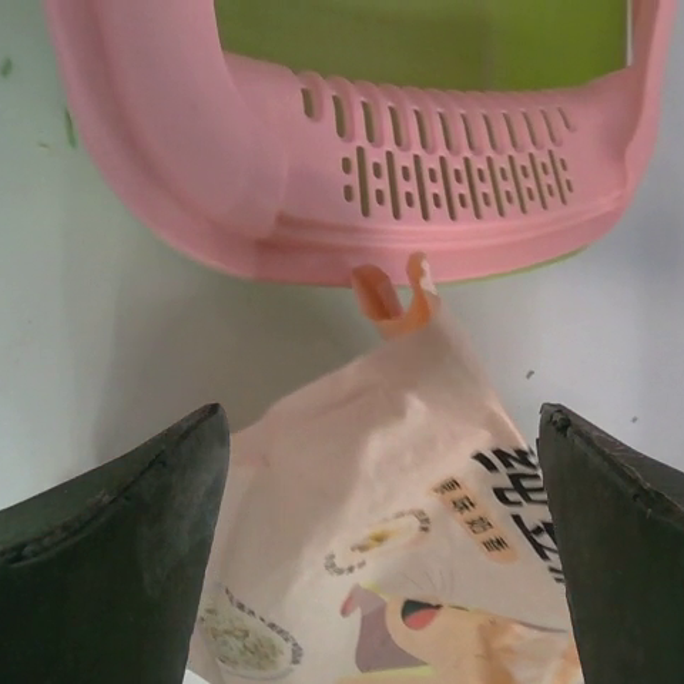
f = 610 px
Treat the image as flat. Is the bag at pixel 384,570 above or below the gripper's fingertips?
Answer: below
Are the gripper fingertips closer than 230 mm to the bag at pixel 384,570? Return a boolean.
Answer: true
